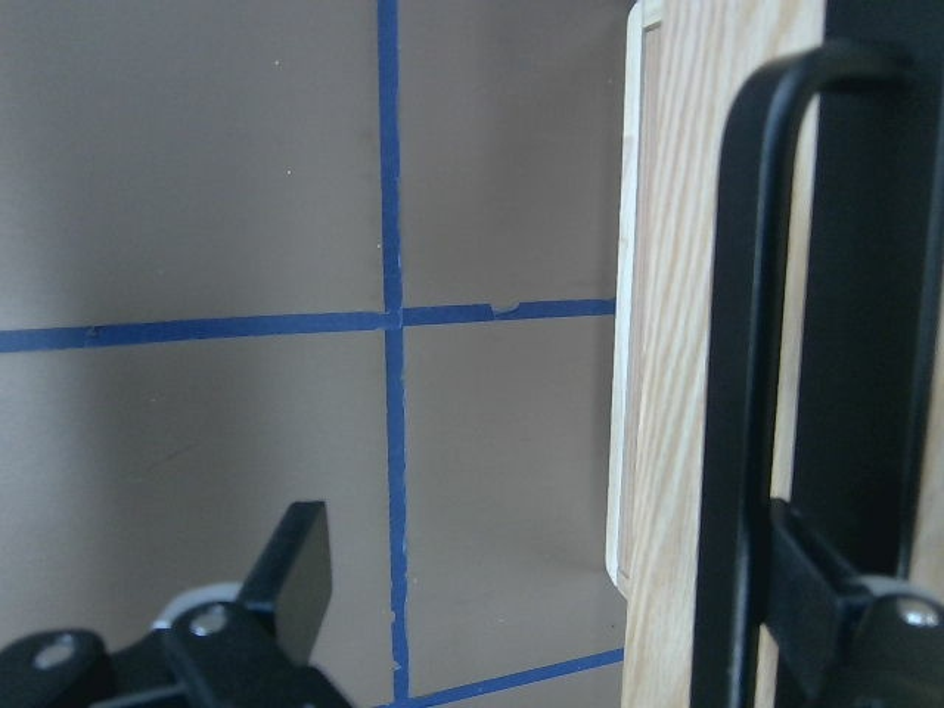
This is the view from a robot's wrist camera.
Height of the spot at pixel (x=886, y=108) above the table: 240 millimeters
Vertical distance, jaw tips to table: 212 millimeters
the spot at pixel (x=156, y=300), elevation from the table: 0 millimeters
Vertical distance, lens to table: 346 millimeters
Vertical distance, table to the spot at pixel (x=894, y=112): 241 millimeters
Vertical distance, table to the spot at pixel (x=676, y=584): 177 millimeters
